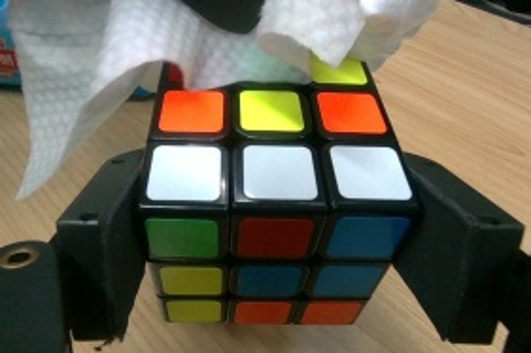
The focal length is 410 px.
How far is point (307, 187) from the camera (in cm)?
8.1
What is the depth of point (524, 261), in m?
0.07
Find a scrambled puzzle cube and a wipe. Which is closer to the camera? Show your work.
Scrambled puzzle cube: pixel (276, 219), depth ≈ 7.9 cm
Wipe: pixel (110, 40), depth ≈ 10.3 cm
Comparison: 7.9 < 10.3
Closer to the camera: scrambled puzzle cube
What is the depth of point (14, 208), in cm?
19.8
